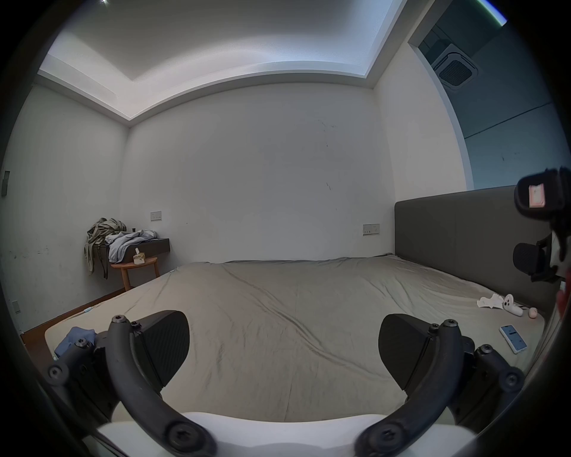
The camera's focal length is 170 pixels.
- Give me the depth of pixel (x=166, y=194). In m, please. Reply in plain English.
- The camera depth at pixel (x=166, y=194) is 1.48 m.
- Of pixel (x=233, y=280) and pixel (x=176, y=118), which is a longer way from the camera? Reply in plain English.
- Comparing pixel (x=176, y=118) and pixel (x=233, y=280), the more distant object is pixel (x=176, y=118).
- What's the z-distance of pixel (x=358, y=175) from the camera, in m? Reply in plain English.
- From the viewpoint of this photo, pixel (x=358, y=175) is 1.42 m away.
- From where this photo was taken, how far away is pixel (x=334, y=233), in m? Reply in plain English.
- Pixel (x=334, y=233) is at a depth of 1.46 m.
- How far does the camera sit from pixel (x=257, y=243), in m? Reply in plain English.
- The photo places pixel (x=257, y=243) at a depth of 1.49 m.
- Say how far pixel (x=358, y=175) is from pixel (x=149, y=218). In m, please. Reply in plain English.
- As the crow flies, pixel (x=358, y=175) to pixel (x=149, y=218) is 2.24 m.
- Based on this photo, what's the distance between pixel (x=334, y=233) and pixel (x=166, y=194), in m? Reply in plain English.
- The segment joining pixel (x=334, y=233) and pixel (x=166, y=194) has a length of 1.74 m.
